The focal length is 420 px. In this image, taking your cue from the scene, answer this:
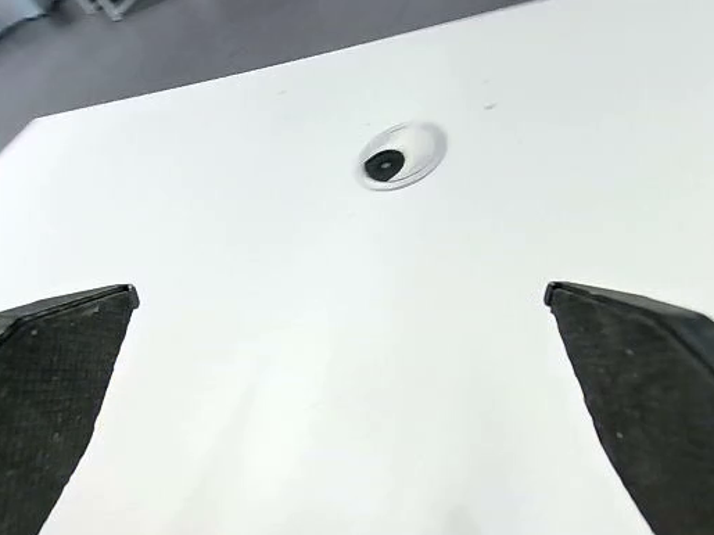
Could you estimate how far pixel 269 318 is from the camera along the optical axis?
0.273 meters

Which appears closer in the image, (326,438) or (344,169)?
(326,438)

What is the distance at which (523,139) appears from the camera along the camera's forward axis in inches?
10.43

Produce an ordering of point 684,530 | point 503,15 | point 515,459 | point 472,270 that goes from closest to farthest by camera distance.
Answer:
point 684,530
point 515,459
point 472,270
point 503,15

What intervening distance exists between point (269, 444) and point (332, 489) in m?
0.044

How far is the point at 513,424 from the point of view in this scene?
0.178m

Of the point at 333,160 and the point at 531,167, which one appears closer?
the point at 531,167

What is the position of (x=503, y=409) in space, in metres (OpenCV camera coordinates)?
(0.063, 0.061, 0.182)

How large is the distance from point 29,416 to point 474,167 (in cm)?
26.0

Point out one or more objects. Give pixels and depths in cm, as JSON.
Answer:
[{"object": "googly eye", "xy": [401, 158], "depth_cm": 31.6}]

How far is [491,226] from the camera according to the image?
24.1 centimetres

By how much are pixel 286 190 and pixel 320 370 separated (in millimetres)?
191

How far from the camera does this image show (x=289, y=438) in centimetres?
21.9

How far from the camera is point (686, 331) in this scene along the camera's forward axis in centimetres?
6.4

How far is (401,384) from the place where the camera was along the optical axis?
8.26 inches

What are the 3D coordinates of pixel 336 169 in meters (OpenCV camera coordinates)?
(-0.018, -0.082, 0.352)

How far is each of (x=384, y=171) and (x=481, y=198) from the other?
3.48 inches

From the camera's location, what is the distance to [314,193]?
1.141ft
